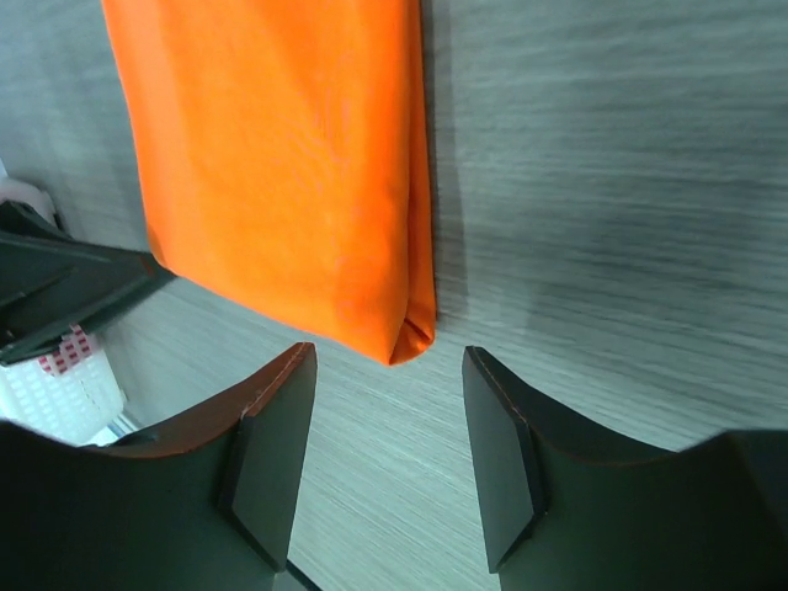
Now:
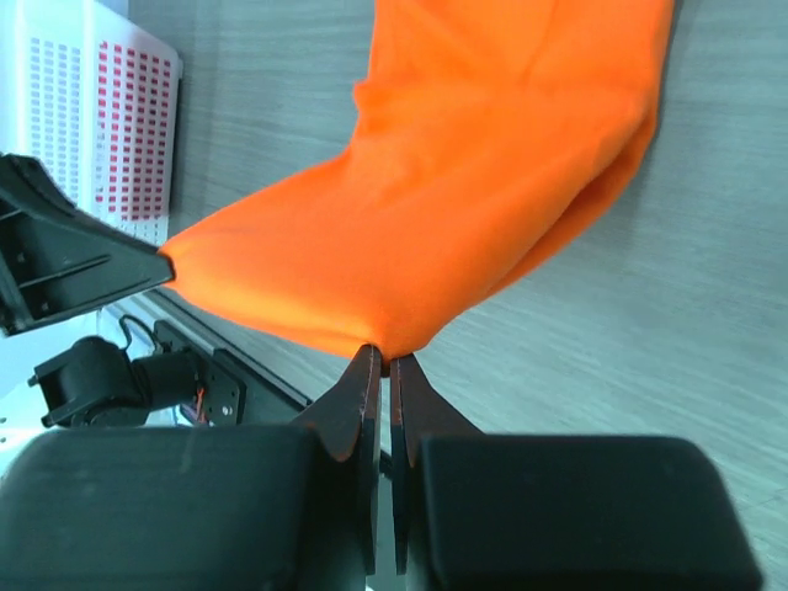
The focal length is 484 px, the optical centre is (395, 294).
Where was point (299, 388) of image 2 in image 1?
hidden
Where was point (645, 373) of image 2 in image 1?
out of view
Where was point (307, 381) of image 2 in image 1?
hidden
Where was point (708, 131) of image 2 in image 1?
[562, 379]
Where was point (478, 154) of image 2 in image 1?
hidden
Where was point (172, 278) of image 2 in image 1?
moved
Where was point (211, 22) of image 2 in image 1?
[54, 156]
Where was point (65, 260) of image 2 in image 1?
out of view
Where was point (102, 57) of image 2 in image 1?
out of view
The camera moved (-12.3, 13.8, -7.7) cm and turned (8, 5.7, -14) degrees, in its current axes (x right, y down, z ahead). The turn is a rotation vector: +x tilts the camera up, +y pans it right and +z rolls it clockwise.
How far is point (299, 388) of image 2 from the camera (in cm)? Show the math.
In image 1: hidden, so can't triangulate
Depth by eye: about 45.4 cm
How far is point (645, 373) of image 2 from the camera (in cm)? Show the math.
In image 1: out of view, so can't triangulate
Depth by eye: about 25.9 cm
